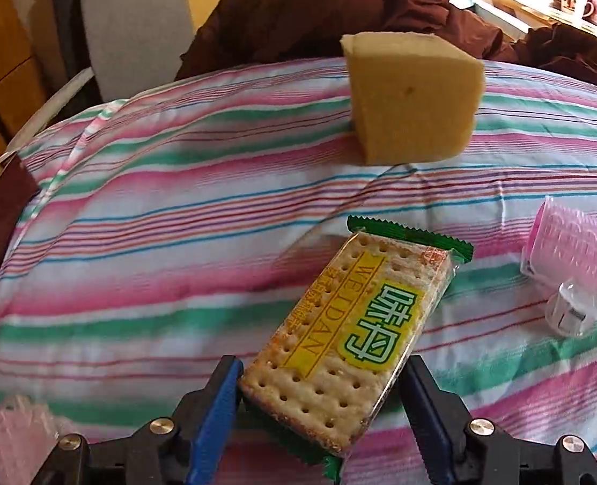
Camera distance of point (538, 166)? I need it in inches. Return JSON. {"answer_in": 7.3}
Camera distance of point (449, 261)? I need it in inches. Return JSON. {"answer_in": 4.8}
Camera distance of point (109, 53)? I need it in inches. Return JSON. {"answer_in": 30.2}
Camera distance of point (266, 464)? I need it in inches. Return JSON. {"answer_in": 4.0}
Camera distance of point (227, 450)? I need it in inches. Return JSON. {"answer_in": 4.2}
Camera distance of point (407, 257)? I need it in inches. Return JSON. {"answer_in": 4.9}
